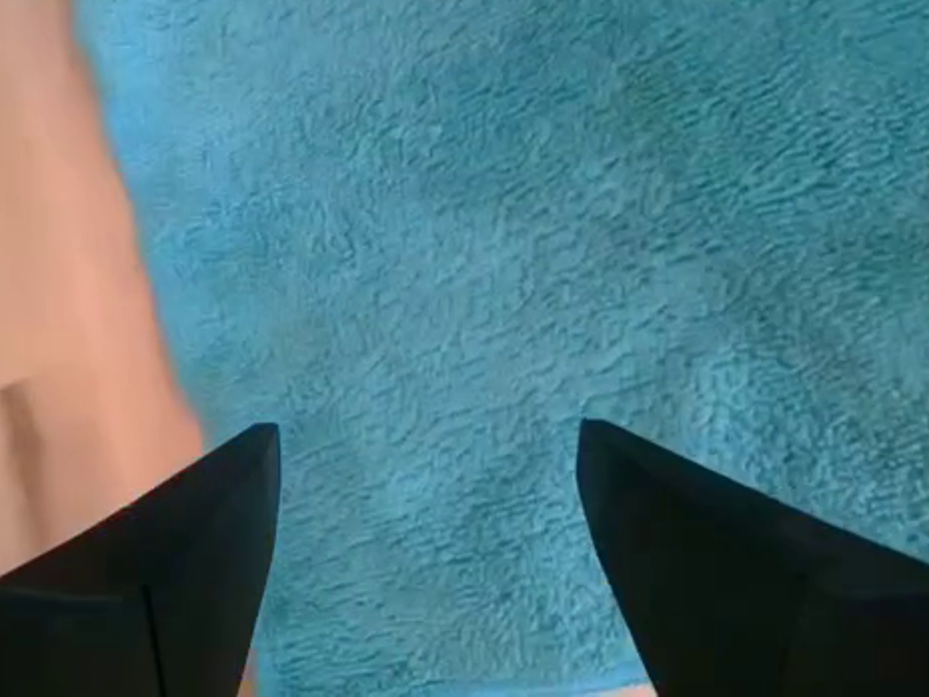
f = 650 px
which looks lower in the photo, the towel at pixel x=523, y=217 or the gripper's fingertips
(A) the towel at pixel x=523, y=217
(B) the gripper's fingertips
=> (B) the gripper's fingertips
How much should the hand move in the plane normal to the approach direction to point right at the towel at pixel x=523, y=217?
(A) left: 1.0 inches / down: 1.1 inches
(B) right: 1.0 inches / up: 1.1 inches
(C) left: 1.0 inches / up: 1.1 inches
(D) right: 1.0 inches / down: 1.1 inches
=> (B) right: 1.0 inches / up: 1.1 inches
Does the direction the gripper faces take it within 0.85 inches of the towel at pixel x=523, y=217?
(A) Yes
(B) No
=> (B) No
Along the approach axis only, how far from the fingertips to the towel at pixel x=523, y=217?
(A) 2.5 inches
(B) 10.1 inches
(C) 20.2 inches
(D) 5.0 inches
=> (A) 2.5 inches
